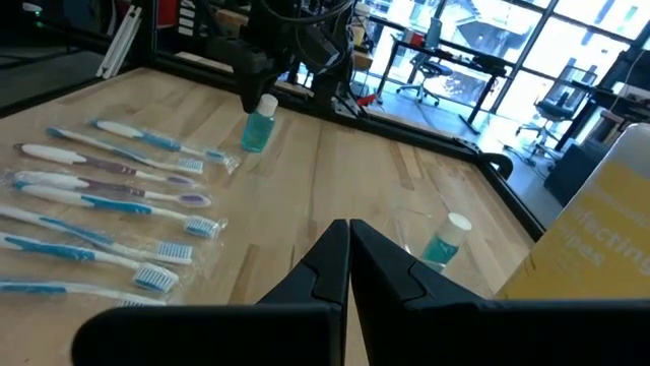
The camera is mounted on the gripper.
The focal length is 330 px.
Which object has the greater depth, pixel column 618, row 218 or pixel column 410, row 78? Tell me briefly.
Pixel column 410, row 78 is the farther one.
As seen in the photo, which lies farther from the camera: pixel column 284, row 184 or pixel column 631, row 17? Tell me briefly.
Pixel column 631, row 17, it's more distant.
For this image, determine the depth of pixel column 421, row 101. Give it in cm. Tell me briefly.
447.3 cm from the camera.
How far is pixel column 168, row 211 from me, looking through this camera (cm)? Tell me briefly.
It's about 32.4 cm away.
